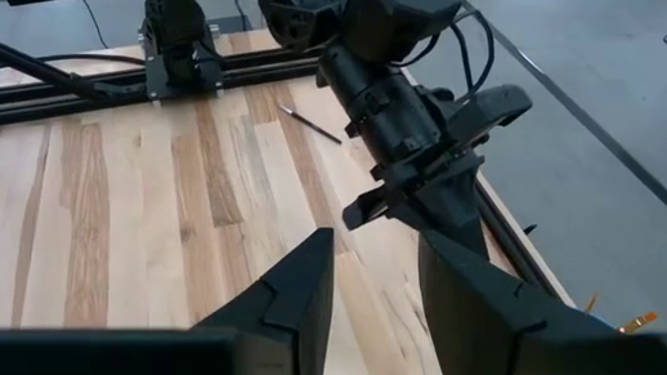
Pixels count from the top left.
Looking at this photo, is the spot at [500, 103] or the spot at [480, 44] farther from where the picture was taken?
the spot at [480, 44]

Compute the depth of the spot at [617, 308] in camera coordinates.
1.46 metres

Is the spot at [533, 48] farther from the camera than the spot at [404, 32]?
yep

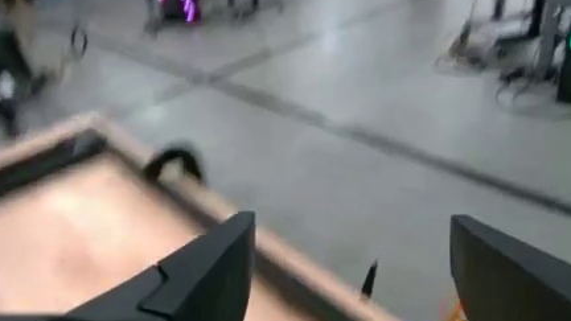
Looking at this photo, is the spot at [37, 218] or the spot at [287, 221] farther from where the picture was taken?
the spot at [287, 221]

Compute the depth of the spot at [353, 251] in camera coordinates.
1.64 metres

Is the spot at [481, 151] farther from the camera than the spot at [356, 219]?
yep

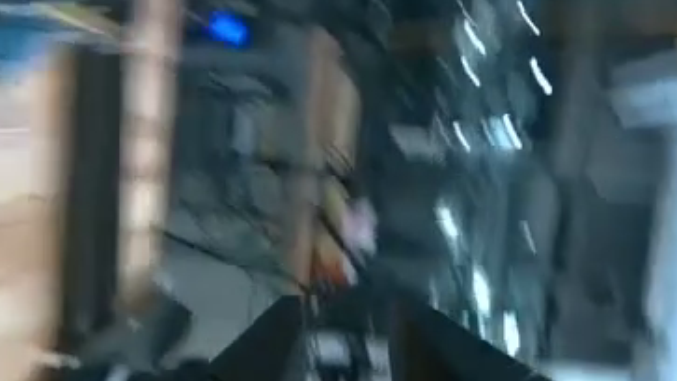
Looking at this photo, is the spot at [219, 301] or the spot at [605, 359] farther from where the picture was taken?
the spot at [605, 359]

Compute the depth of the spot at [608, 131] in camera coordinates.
4.30 metres

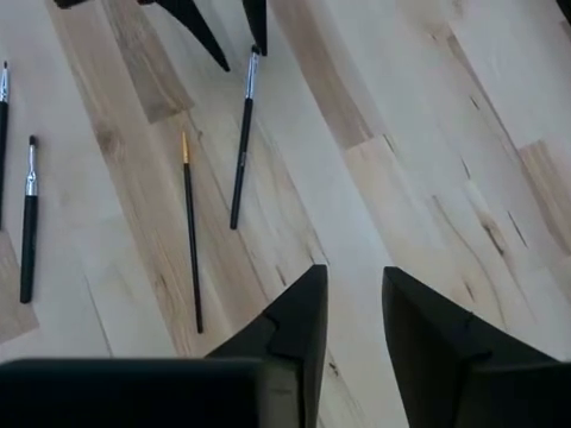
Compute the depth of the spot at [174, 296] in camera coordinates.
0.30 metres

